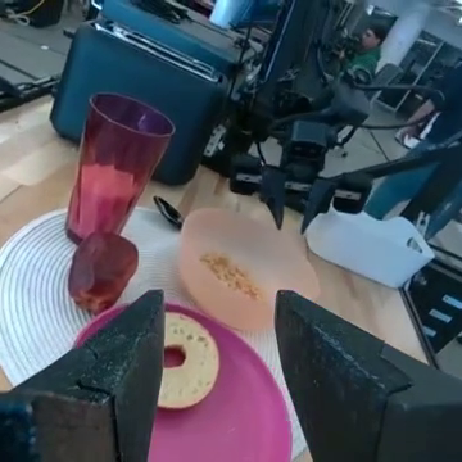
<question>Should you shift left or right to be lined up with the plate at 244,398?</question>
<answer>Right</answer>
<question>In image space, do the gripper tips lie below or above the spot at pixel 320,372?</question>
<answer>Above</answer>
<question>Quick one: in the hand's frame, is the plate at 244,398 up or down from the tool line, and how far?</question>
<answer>Down by 0.218 metres</answer>
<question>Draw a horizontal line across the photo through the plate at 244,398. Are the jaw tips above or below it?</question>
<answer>Above</answer>
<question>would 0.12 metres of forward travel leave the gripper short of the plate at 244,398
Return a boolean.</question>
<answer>True</answer>
